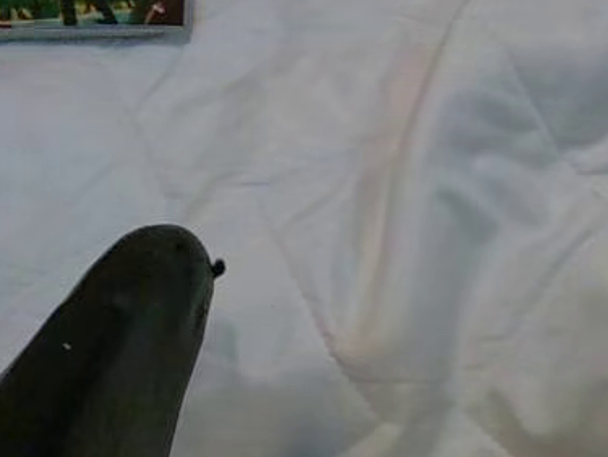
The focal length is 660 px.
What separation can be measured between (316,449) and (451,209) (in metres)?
0.084

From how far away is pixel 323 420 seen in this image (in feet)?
0.642

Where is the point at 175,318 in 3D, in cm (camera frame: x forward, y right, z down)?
(9.0, -1.7, 1.2)

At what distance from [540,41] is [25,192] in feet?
0.614

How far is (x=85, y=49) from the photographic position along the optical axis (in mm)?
273

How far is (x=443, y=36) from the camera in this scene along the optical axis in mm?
244

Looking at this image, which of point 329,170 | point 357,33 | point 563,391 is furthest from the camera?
point 357,33

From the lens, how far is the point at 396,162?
0.213m

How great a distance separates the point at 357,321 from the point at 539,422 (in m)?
0.061

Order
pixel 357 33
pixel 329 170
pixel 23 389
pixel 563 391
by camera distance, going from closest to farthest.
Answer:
1. pixel 23 389
2. pixel 563 391
3. pixel 329 170
4. pixel 357 33

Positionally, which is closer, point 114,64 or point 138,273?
point 138,273

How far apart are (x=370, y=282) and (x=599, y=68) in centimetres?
10.6

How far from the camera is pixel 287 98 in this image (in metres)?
0.244

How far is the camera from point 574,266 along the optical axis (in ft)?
0.642

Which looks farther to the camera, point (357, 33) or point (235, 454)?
point (357, 33)

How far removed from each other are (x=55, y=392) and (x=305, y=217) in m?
0.154

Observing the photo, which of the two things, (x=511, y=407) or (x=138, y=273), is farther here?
(x=511, y=407)

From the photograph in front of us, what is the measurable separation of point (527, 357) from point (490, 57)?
100mm

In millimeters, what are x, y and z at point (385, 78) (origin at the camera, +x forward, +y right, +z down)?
(239, 30, -55)

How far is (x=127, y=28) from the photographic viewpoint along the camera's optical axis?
0.273 metres

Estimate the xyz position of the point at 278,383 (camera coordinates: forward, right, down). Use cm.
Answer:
(19.9, -0.8, 4.6)

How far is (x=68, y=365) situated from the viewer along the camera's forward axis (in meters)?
0.068

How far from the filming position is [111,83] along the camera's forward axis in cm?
26.1
